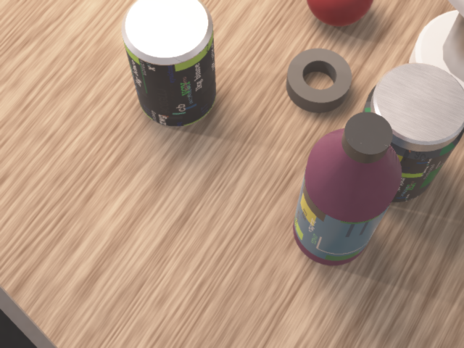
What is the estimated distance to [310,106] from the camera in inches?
23.91

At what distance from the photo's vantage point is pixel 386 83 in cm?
49.8

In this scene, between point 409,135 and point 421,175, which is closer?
point 409,135

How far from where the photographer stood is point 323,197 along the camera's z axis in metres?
0.45

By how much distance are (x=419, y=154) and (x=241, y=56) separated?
0.23m

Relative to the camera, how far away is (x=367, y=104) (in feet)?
1.68

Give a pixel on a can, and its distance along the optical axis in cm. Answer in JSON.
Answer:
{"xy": [171, 59], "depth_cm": 51.2}

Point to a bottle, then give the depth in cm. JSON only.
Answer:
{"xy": [346, 190], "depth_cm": 43.3}

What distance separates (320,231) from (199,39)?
0.18 m

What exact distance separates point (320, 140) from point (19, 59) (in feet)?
1.11

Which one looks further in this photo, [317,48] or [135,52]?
[317,48]

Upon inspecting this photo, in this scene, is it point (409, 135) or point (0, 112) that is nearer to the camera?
point (409, 135)

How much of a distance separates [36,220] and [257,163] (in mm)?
201

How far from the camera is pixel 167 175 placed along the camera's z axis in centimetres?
59.0

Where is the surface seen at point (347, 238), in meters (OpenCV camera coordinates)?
(0.087, 0.049, 0.490)

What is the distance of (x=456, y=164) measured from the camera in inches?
23.36

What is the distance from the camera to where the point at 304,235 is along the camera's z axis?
52.7cm

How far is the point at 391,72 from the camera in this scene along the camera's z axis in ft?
1.65

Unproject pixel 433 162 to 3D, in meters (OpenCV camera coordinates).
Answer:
(0.154, -0.009, 0.502)
